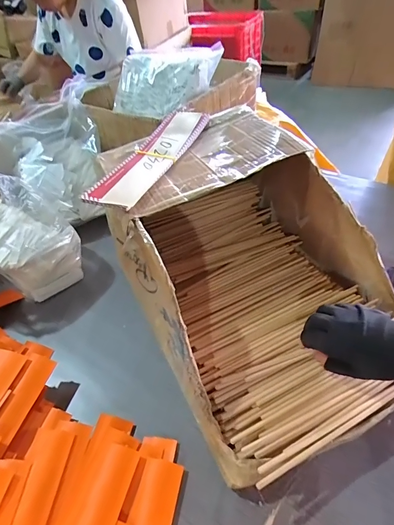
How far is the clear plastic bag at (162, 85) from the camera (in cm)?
80.8
